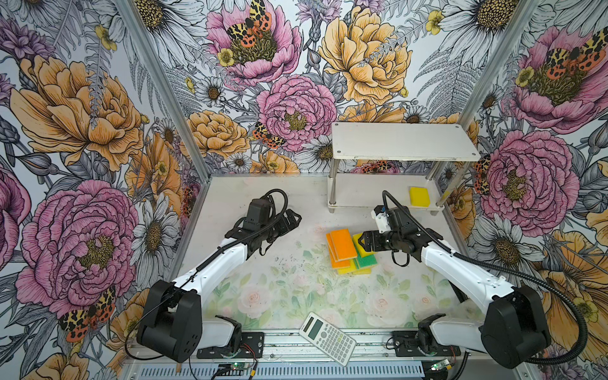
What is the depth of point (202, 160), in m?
1.209
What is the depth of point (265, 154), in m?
1.197
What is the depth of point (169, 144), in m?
0.975
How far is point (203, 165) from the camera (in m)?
1.210
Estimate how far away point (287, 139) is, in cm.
112.7
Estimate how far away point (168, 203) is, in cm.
96.0
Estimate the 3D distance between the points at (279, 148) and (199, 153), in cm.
39.3
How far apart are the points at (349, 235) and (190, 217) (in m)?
0.754
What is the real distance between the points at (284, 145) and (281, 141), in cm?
2.8
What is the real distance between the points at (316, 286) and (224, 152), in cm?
76.8
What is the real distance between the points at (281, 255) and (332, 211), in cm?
30.4
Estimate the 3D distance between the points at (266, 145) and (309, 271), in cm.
61.7
